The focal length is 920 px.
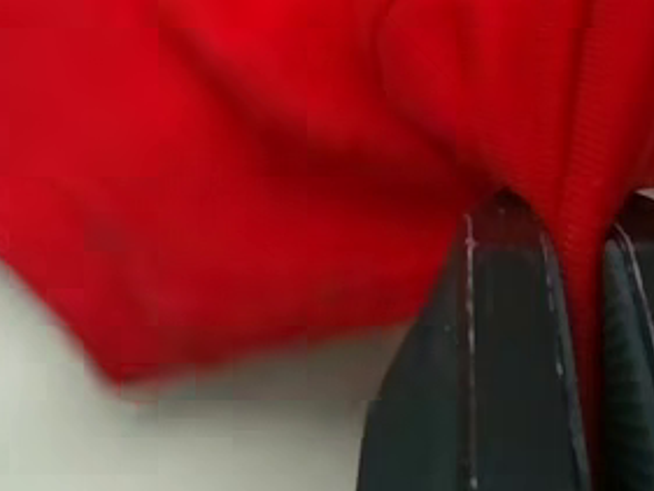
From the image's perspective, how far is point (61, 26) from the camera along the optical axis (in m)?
0.20

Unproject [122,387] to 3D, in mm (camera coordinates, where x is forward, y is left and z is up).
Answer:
(168, 35, -24)

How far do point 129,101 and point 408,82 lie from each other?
0.09 metres

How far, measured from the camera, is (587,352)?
0.240 ft

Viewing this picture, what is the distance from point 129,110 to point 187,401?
57 millimetres

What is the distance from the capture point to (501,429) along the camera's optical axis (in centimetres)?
6.2

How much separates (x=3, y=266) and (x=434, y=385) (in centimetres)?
14.0

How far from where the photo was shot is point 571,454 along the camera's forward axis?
2.39 inches

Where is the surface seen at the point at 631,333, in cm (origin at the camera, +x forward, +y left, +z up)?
(6.7, -2.3, -0.7)

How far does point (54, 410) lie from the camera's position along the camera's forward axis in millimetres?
175

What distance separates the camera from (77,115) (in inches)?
7.27

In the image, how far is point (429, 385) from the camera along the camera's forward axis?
0.07 metres

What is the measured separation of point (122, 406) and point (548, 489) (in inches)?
4.72

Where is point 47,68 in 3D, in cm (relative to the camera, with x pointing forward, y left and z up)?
(19.2, 5.6, 3.6)

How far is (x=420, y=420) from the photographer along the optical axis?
0.216ft

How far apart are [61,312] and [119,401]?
0.02 meters

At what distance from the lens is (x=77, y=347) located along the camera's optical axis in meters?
0.17
